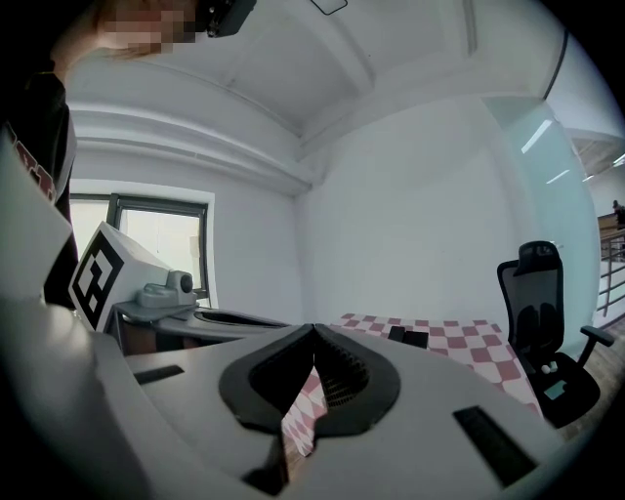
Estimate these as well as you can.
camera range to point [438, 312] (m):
0.9
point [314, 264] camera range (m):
1.8
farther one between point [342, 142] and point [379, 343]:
point [342, 142]
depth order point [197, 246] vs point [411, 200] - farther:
point [197, 246]
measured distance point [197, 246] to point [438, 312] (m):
2.3
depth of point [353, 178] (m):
1.4
